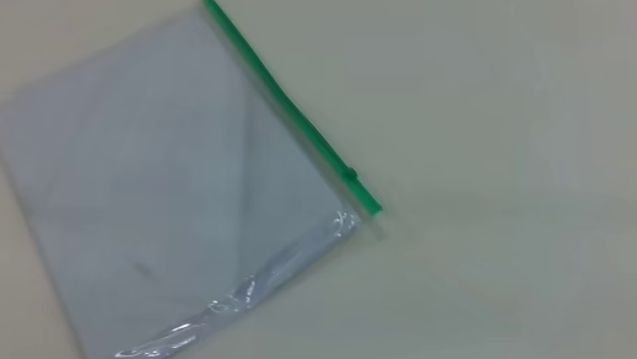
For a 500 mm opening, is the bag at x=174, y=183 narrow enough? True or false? true
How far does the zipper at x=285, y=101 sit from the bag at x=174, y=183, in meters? 0.115 m
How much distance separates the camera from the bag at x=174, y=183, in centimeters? 60.8 cm
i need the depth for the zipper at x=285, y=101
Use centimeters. 63.0 cm
